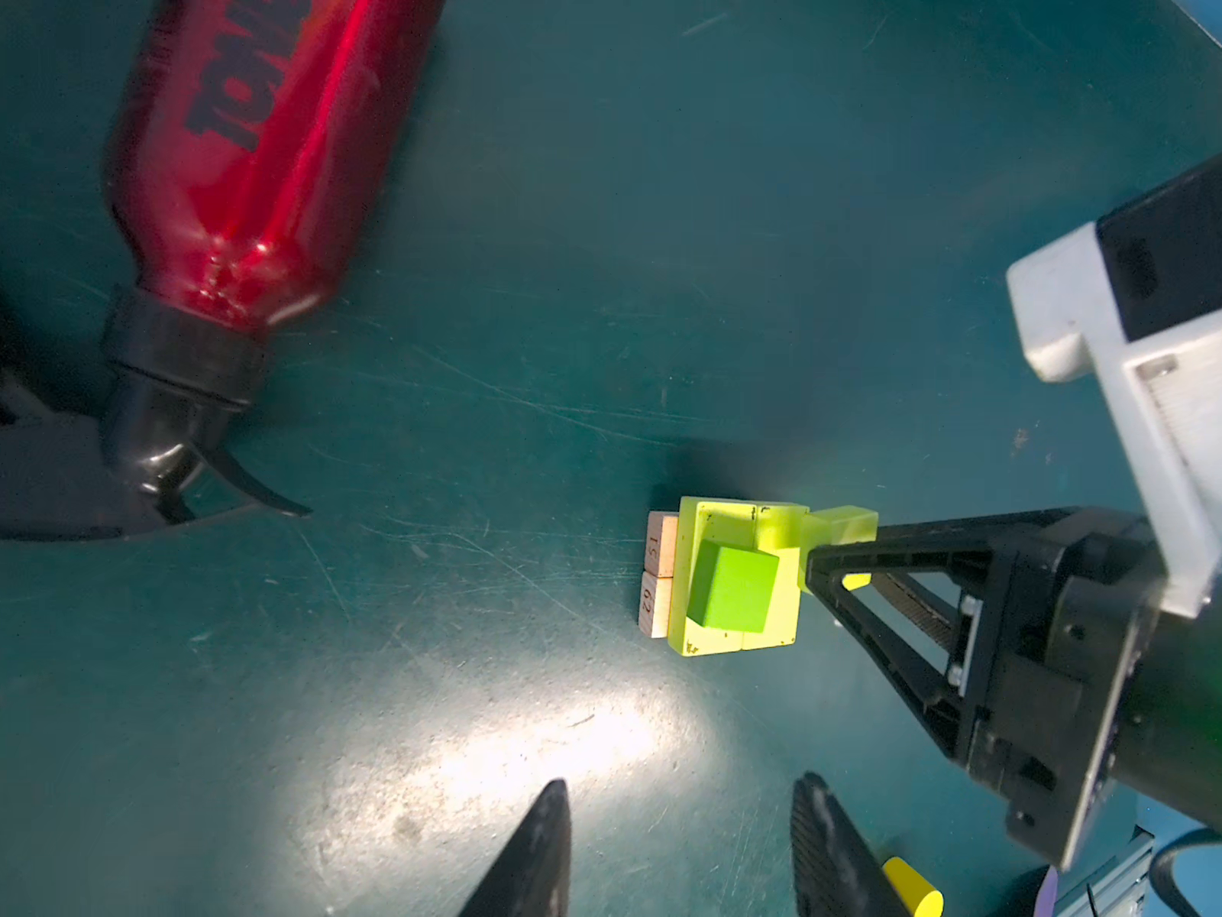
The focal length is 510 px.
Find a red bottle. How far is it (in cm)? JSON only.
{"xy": [266, 103], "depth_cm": 11.5}
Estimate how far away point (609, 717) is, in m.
0.230
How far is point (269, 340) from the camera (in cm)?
13.4
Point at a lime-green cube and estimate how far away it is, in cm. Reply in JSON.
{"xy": [734, 578], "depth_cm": 20.1}
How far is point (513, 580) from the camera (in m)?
0.202
